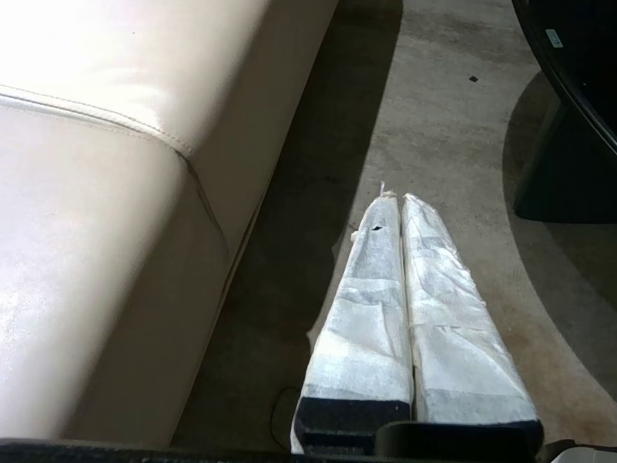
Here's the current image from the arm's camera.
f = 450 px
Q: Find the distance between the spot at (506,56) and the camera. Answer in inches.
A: 39.2 in.
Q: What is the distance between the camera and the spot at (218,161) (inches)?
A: 16.6 in.
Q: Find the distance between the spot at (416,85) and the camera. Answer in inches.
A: 37.5 in.
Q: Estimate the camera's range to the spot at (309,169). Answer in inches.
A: 33.6 in.
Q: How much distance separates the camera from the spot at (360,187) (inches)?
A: 32.8 in.
